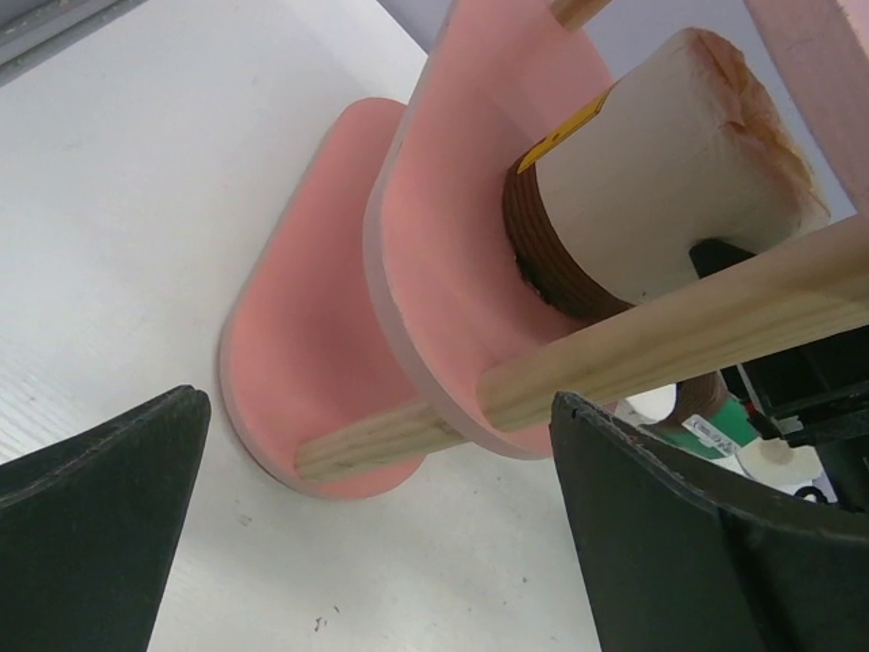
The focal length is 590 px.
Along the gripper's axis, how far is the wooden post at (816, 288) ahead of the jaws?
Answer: That'd be 0.031 m.
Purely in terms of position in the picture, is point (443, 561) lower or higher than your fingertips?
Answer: Point (443, 561) is lower in the picture.
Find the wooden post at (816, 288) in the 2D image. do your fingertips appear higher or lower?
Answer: The fingertips are lower in the 2D image.
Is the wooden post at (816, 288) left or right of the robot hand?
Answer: That's right.
